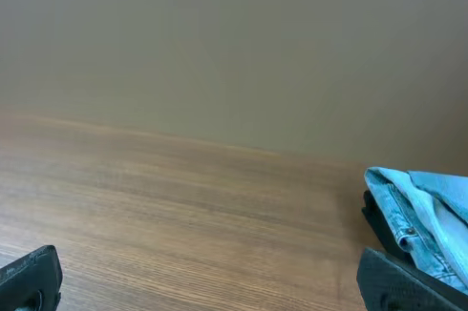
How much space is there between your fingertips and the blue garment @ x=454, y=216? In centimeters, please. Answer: 36.8 cm
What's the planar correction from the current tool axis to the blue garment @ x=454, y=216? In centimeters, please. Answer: 26.5 cm right and 14.1 cm down
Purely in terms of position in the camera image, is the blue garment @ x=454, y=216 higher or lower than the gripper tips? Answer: higher
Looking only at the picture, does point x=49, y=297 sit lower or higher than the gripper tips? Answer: lower
